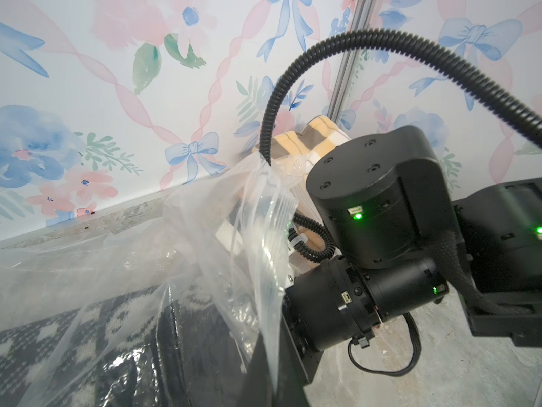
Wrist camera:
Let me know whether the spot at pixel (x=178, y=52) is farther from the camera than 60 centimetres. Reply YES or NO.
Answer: NO
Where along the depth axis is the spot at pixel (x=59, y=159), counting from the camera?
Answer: The depth is 43.6 centimetres.
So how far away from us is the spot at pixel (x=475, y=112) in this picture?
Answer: The camera is 52.2 centimetres from the spot at pixel (x=475, y=112).
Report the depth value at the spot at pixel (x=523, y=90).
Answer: 45.2 centimetres from the camera.
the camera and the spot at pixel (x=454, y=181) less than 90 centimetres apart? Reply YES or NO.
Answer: YES
